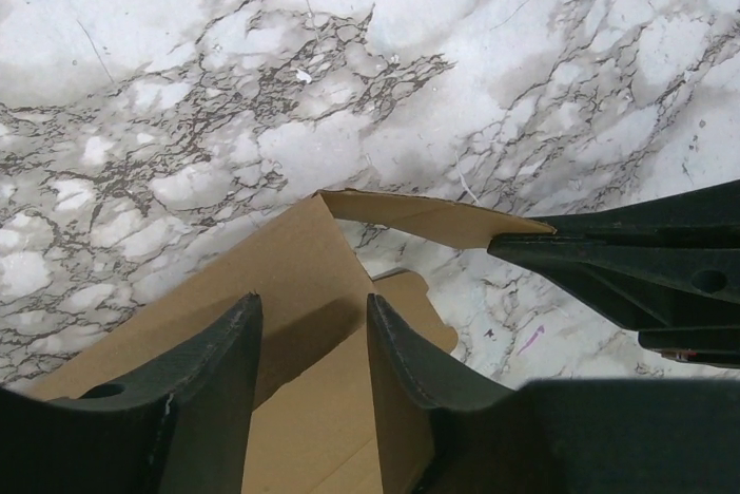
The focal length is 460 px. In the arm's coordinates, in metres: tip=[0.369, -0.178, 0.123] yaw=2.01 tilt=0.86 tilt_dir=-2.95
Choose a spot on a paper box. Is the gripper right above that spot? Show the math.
Paper box: at (295, 264)
Going straight down, the gripper lands at: (306, 299)
Offset right in the image ≈ -0.003 m
Offset up in the image ≈ 0.012 m
Image right, in the arm's axes = (cos(yaw), sin(yaw)) = (cos(2.01), sin(2.01)) = (-0.425, 0.905)
Image up, in the arm's axes = (-sin(yaw), cos(yaw)) = (-0.905, -0.425)
Move = offset right · image right + offset up · image up = -0.003 · (-0.425, 0.905) + 0.012 · (-0.905, -0.425) = (-0.010, -0.008) m
Target = tip + move = (0.369, -0.178) + (-0.010, -0.008) = (0.359, -0.186) m
Distance to move = √((-0.010)² + (-0.008)²) = 0.013 m
Lined up (within 0.02 m)? 0.013 < 0.02, so yes
